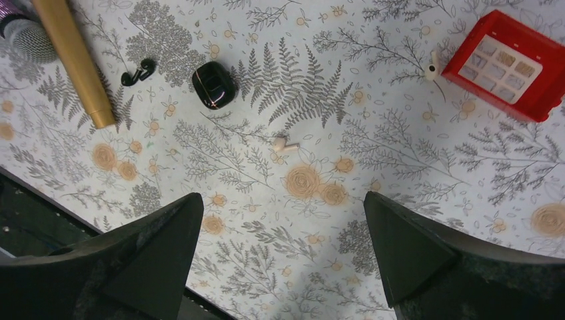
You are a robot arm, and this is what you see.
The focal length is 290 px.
Input: If a hand at the photo's centre retreats from the gold microphone, does it go left or right?
Output: right
Input: Which has less clearance from the photo's bottom edge, the gold microphone or the cream earbud near <432, 69>?
Output: the cream earbud
Input: If the cream earbud near <432, 69> and the gold microphone were packed into a tray keeping their left-to-right order from the photo, which end would the gold microphone go in, right or left?
Output: left
Input: Which way, right or left, would I slide the gripper in a photo edit to move it toward the cream earbud near <432, 69>?
Output: right
Input: In a NumPy image array indexed as img[row, col] with row 0 at the top, is the row index of the gold microphone larger than that of the cream earbud near <432, 69>?
Output: no
